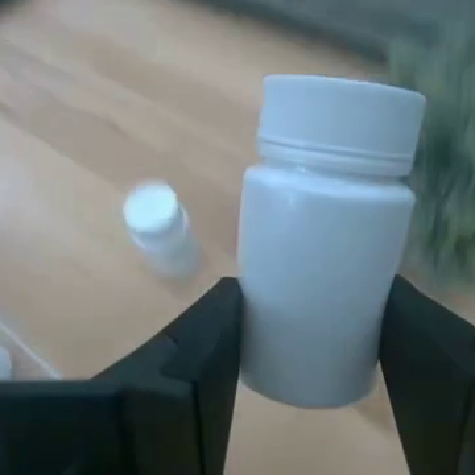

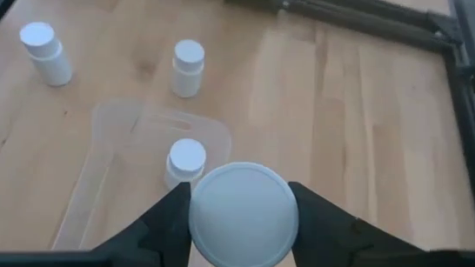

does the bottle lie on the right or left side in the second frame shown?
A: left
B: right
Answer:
A: left
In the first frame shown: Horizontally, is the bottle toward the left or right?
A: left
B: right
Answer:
B: right
